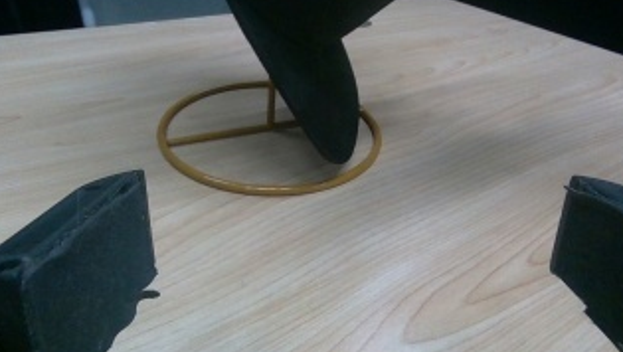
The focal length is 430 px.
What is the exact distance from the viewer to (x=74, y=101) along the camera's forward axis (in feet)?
1.086

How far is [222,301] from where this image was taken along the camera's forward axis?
7.38 inches

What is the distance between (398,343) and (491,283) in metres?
0.061

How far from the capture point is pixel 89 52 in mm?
418

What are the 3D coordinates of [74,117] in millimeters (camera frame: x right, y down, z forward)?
(-174, -43, 312)

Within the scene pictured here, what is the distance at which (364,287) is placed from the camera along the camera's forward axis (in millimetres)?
199

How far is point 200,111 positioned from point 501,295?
0.243 m

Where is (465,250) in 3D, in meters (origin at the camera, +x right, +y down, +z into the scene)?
(0.081, 0.039, 0.224)

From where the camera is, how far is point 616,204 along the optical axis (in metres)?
0.076

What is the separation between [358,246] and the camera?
0.727 feet

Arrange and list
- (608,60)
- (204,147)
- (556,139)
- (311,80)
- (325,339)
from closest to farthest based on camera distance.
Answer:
(325,339) < (311,80) < (204,147) < (556,139) < (608,60)

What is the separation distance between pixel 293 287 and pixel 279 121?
15.9 centimetres

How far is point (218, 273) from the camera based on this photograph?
200mm

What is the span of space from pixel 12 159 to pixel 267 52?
0.177m

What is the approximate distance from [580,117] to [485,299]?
25.5cm

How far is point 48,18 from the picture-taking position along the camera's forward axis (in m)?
1.446

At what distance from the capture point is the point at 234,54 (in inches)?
17.38

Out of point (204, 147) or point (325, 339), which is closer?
point (325, 339)

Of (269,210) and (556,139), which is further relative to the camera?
(556,139)

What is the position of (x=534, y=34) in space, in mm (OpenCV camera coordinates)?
(304, -192, 578)

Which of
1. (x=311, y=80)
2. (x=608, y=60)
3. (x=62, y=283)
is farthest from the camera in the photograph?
(x=608, y=60)

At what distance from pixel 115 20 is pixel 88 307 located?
1.792 meters
